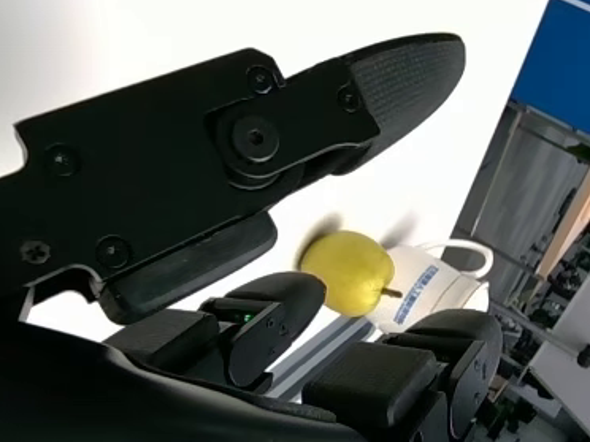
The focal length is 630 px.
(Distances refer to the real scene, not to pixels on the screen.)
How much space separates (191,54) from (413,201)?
38.1cm

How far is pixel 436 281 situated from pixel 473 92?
0.216m

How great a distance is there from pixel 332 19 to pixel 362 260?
7.18 inches

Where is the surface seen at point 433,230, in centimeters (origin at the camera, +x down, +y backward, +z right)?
(1.1, -73.0, 16.5)

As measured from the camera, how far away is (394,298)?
467 millimetres

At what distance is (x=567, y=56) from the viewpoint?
121.2 cm

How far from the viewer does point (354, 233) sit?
470mm

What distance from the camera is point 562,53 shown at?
1.218 metres

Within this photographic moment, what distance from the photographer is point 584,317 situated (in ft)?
5.816

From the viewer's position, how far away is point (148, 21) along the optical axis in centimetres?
23.3

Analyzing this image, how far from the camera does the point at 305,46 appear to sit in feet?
1.056

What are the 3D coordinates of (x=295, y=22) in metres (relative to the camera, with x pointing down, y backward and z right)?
(-0.093, -0.306, 0.001)

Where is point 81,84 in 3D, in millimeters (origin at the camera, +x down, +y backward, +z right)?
(-45, -224, -71)

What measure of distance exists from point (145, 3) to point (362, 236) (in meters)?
0.276

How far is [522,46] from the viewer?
65.7 centimetres

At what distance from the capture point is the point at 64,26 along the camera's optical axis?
208 mm
